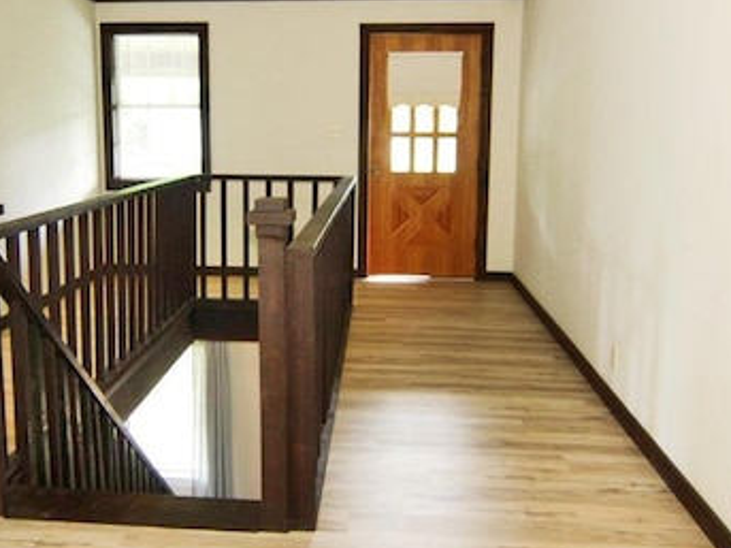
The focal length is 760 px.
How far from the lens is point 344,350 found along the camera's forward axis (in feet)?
14.6

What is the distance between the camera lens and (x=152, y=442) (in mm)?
5362

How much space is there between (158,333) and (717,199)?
121 inches

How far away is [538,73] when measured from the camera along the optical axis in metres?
5.48

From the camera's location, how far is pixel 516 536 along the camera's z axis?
99.8 inches

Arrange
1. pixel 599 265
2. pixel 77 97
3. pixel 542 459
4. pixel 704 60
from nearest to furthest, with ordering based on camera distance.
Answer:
pixel 704 60 < pixel 542 459 < pixel 599 265 < pixel 77 97

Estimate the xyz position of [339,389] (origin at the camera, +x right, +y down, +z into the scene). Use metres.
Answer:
(-0.14, 0.57, 3.84)

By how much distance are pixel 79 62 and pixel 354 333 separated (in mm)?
3179

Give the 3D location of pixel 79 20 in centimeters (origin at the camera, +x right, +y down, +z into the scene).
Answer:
(-228, -202, 580)

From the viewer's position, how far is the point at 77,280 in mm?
3319

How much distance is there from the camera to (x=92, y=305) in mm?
3659

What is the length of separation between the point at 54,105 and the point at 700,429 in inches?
185

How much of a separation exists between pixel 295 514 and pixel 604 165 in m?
2.34

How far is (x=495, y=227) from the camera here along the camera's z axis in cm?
647

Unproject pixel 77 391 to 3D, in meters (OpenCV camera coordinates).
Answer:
(-1.19, 0.48, 3.07)

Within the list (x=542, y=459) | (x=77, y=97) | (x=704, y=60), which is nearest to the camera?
(x=704, y=60)

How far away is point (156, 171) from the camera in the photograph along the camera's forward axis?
6479 millimetres

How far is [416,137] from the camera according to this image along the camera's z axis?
6.32 m

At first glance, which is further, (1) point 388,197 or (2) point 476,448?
(1) point 388,197

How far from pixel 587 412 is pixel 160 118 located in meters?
4.40

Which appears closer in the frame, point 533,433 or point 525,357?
point 533,433

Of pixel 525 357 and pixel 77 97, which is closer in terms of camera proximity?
pixel 525 357

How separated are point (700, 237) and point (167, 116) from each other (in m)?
4.86
